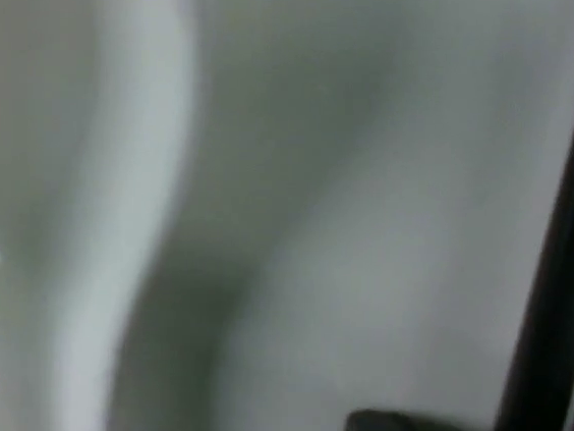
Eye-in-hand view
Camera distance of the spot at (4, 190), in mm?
110 mm from the camera.
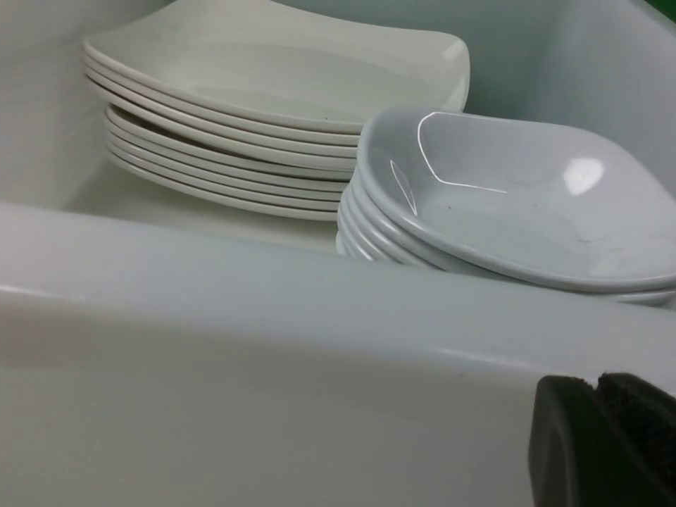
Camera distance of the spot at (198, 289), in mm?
131 mm from the camera.
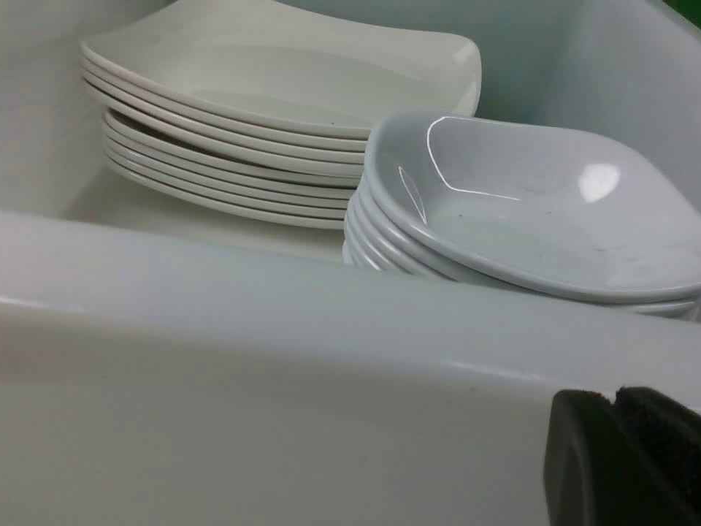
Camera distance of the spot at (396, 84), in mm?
473 mm from the camera.
